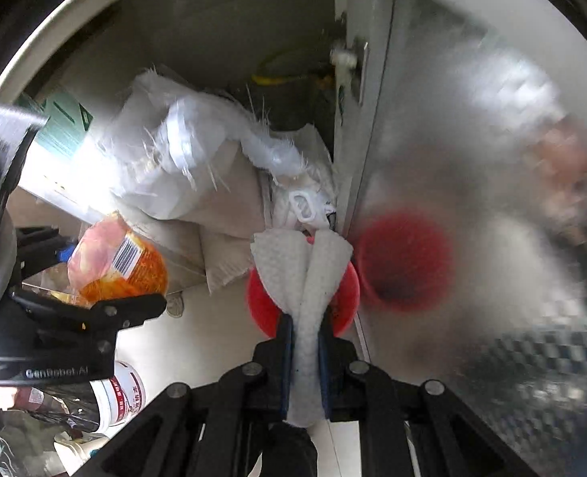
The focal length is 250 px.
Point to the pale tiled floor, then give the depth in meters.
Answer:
(205, 345), 0.684 meters

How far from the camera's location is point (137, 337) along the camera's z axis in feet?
2.381

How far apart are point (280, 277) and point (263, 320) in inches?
10.98

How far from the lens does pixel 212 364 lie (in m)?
0.664

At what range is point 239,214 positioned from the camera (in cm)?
47.0

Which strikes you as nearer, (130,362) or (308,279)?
(308,279)

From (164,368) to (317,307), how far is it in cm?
84.3

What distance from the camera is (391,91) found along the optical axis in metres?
0.159

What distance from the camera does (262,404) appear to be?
6.1 cm

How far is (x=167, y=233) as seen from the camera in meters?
0.406

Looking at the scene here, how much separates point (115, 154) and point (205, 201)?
0.164m

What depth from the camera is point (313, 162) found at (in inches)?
14.01

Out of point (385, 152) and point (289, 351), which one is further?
point (385, 152)

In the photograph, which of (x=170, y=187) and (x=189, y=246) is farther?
(x=189, y=246)

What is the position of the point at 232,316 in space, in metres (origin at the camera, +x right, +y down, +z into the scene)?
(-0.186, 0.234, 0.698)

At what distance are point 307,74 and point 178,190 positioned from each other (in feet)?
0.793

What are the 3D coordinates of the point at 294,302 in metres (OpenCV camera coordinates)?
(0.000, 0.030, 0.113)

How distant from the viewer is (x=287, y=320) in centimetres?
10.6
